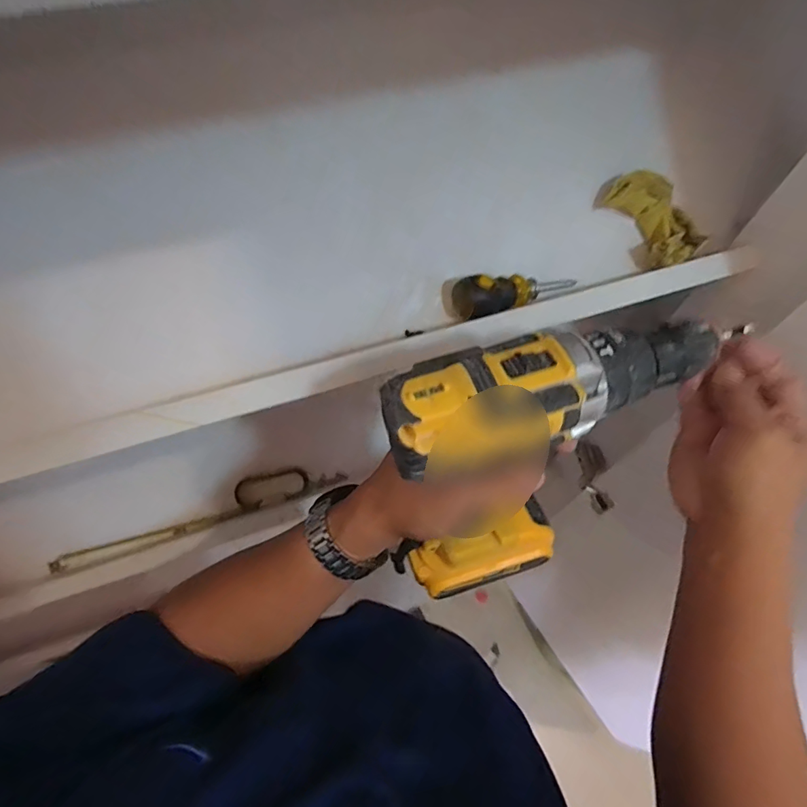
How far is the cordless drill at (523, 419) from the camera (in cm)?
32.8
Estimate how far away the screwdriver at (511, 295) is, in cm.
37.5
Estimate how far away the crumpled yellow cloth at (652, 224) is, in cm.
39.5
